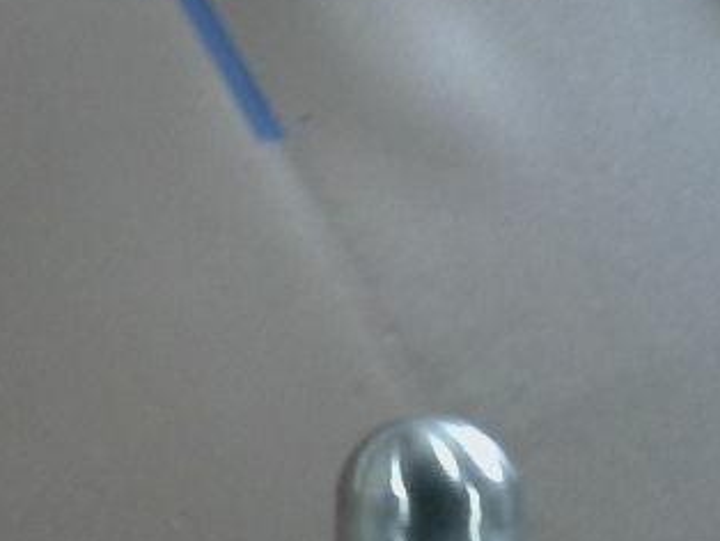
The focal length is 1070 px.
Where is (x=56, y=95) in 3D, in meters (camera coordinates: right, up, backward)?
(-0.099, 0.057, -0.352)

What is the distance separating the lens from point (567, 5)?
411mm

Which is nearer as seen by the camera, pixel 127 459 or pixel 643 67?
pixel 127 459

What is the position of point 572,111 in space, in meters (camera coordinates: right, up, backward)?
(0.076, 0.057, -0.387)

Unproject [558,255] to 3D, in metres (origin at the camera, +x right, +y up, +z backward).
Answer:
(0.066, 0.005, -0.357)

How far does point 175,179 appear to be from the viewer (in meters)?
0.35

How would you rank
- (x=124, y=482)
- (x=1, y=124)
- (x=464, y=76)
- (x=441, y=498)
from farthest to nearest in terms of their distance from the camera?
(x=464, y=76), (x=1, y=124), (x=124, y=482), (x=441, y=498)

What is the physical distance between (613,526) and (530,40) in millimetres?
182

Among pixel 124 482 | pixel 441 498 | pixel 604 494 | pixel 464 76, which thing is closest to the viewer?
pixel 441 498

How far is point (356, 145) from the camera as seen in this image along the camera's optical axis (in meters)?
0.36

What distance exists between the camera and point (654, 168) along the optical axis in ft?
1.25

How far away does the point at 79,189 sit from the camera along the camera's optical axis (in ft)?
1.11

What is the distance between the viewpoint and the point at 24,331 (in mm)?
312

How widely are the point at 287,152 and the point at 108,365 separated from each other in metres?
0.10

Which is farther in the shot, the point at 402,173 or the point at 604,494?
the point at 402,173

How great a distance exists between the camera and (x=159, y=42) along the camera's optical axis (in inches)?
14.55

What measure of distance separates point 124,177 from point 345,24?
101 mm

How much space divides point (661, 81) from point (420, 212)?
114mm

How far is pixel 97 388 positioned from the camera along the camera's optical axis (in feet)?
1.01

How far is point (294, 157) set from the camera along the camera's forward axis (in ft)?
1.17

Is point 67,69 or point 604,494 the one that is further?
point 67,69

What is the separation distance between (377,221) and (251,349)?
0.06m

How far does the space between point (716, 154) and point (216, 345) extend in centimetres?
19.6
